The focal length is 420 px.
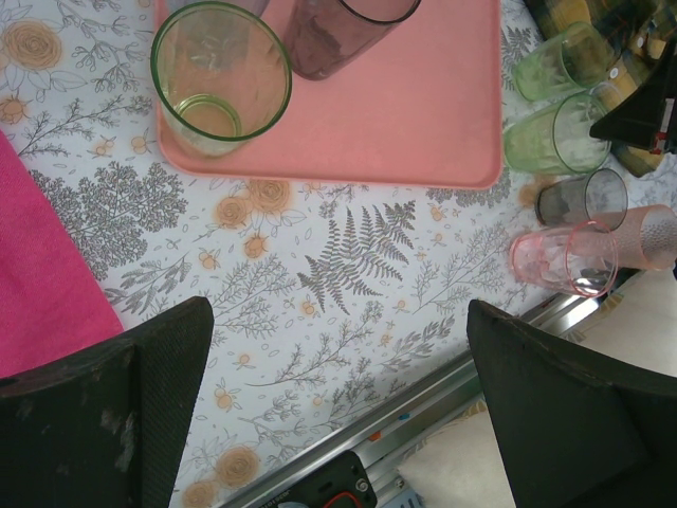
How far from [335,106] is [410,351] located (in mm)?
277

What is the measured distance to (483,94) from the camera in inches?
19.46

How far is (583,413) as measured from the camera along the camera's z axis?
0.255 feet

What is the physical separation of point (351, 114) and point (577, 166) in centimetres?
24.3

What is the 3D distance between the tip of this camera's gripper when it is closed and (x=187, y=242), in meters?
0.27

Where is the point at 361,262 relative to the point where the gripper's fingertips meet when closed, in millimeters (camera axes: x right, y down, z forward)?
(27, -10, 291)

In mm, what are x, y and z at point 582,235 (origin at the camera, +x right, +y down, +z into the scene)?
(270, -21, 448)

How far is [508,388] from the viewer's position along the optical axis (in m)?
0.11

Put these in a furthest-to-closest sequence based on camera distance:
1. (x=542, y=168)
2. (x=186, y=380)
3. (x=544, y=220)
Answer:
(x=544, y=220) > (x=542, y=168) > (x=186, y=380)

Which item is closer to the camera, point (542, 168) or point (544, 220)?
point (542, 168)

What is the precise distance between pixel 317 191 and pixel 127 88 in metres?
0.19

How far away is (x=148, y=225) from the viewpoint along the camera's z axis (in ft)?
1.19

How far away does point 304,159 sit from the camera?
1.352 feet

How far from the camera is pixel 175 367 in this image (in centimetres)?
11.5

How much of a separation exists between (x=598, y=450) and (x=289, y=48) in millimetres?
387

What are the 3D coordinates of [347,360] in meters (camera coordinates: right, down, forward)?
(0.014, 0.111, 0.436)

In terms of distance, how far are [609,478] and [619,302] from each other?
1.662ft

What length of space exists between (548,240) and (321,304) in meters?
0.26

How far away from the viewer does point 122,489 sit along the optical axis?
8.8 centimetres

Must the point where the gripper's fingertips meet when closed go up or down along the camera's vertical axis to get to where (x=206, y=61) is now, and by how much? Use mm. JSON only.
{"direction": "up", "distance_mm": 161}

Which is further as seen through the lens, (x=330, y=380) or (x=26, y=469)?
(x=330, y=380)

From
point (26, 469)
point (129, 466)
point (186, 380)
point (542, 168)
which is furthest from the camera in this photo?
point (542, 168)

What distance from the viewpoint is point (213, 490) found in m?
0.39

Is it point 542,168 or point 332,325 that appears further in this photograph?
point 542,168

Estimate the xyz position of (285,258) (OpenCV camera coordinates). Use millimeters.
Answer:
(-49, 4, 410)

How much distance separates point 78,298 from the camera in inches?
12.91

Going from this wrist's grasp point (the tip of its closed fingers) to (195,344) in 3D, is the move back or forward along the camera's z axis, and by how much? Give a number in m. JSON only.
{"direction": "back", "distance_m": 0.018}
